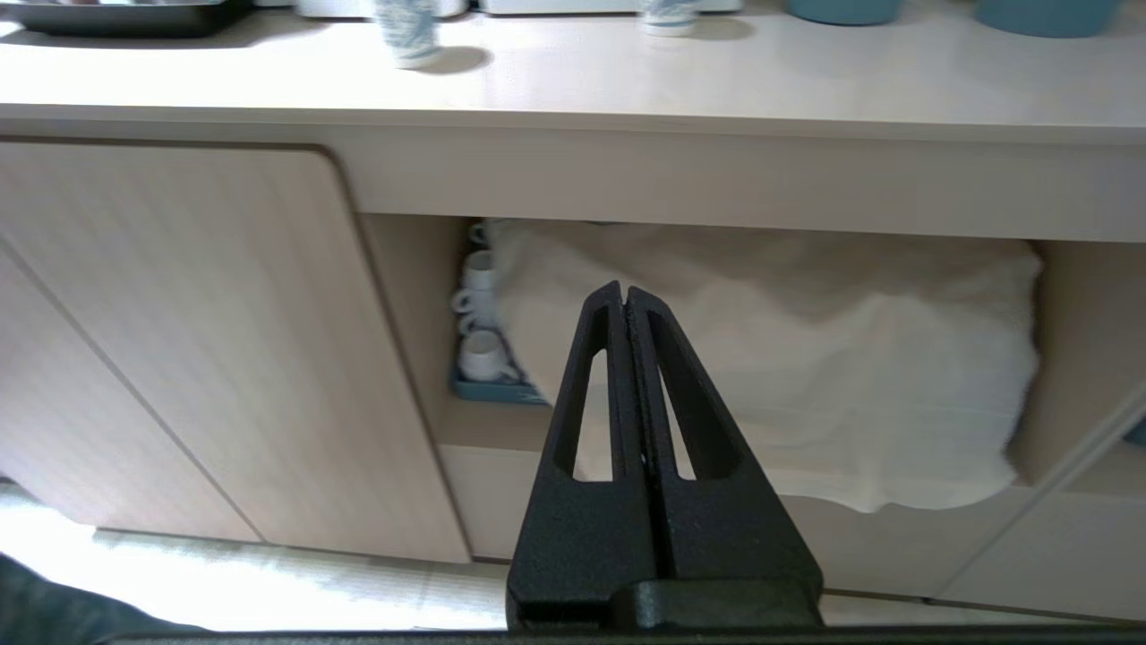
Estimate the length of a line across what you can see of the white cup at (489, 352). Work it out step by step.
Real span ≈ 7.3 cm
Edge pixels: (489, 331), (489, 381)
Span in pixels = 381 − 331 = 50 px
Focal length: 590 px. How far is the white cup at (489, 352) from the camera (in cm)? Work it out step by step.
Distance = focal length × real span ÷ span in pixels = 590 × 7.3 ÷ 50 = 86.1 cm
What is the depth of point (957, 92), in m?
0.47
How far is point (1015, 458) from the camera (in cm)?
77.6
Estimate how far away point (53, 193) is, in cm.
56.8
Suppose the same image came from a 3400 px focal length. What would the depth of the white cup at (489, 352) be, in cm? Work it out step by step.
Distance = focal length × real span ÷ span in pixels = 3400 × 7.3 ÷ 50 = 496.4 cm
